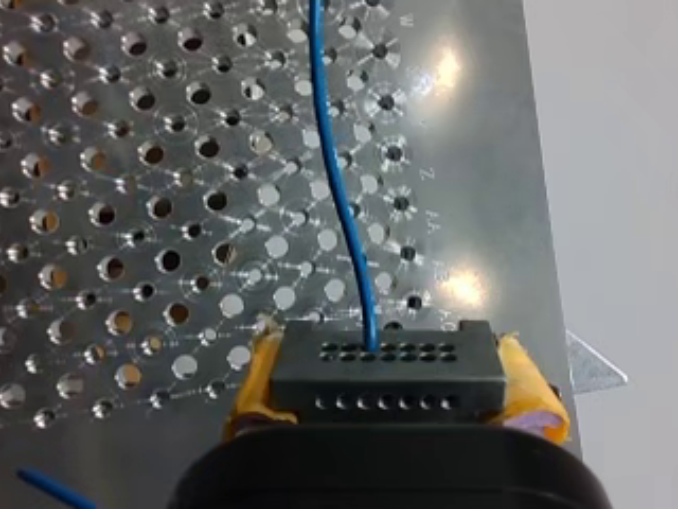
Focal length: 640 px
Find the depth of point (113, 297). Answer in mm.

~239 mm

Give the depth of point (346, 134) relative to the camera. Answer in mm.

~249 mm

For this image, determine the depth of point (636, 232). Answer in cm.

~28 cm

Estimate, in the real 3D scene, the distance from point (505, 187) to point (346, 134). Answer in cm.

~7 cm

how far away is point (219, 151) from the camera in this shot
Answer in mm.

~244 mm

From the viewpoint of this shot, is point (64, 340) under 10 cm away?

no

